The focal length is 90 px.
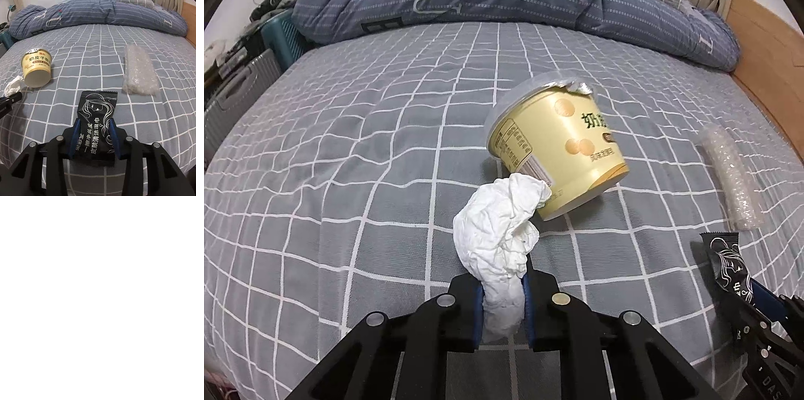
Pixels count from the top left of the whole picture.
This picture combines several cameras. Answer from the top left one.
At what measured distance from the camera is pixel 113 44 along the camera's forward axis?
291 mm

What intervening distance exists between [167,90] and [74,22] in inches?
28.63

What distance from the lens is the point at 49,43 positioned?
362 millimetres

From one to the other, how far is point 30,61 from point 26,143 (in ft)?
0.526

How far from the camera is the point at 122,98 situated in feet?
0.533

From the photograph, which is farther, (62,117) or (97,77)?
(97,77)

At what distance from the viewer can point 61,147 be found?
6.4 cm

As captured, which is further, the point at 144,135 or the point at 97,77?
the point at 97,77

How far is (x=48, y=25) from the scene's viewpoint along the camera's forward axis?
1.648 feet

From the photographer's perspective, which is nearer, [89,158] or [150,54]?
[89,158]

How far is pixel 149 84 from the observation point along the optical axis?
152mm

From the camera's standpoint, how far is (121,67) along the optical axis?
8.23 inches

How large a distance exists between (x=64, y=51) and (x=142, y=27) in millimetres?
670

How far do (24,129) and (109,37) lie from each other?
1.450ft

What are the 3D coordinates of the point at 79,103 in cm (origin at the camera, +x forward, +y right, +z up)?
(14.1, -2.8, -0.8)

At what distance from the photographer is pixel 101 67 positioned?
21.3 centimetres

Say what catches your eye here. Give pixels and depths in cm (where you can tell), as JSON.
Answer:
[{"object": "yellow yogurt tub", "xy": [37, 69], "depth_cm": 14.8}, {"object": "black wet-wipe sachet", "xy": [98, 120], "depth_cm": 12.0}, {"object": "clear bubble-wrap packet", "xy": [139, 70]}]

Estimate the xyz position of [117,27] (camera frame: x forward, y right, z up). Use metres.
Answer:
(0.480, 0.134, 0.464)
